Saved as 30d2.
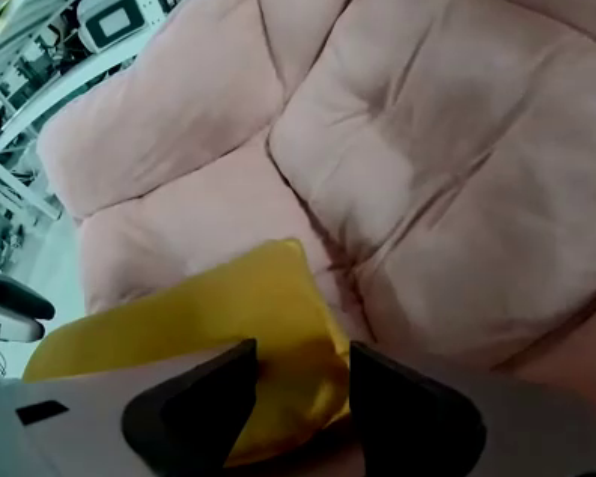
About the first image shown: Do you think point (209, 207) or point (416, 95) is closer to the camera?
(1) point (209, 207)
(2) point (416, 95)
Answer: 2
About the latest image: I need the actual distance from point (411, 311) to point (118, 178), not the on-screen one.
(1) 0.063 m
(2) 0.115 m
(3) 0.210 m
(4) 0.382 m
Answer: 4
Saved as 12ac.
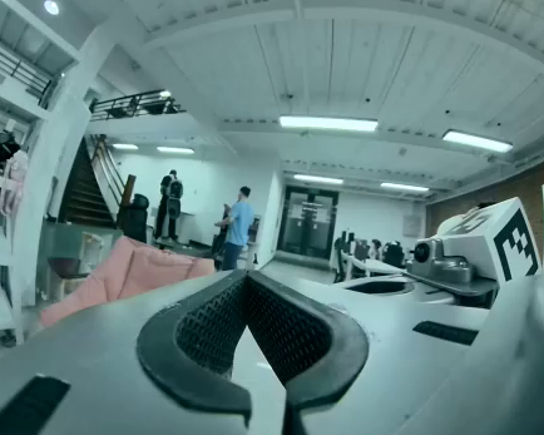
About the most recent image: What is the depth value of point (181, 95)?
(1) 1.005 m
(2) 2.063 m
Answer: 2
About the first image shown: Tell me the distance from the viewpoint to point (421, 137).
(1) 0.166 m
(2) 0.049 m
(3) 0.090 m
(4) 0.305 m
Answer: 1
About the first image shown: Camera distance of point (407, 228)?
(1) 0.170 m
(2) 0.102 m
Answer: 1
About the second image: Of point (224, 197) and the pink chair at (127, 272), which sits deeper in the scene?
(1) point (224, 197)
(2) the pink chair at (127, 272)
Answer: 1
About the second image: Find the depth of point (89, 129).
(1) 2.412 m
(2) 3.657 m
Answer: 2
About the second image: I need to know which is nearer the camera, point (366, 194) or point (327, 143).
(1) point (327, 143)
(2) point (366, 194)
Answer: 1
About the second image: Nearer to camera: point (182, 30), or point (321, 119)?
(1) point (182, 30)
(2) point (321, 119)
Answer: 1
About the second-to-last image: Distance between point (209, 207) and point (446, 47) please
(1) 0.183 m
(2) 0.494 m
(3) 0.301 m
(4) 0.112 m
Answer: 3
